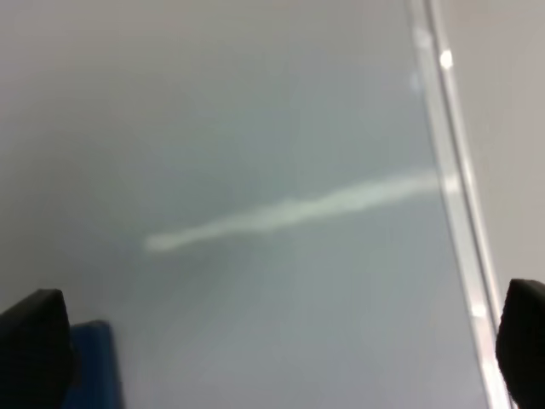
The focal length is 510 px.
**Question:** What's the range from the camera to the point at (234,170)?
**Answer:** 11.9 inches

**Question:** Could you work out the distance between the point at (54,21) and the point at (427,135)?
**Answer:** 9.5 inches

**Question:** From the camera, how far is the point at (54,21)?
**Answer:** 12.9 inches

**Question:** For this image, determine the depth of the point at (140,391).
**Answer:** 11.4 inches

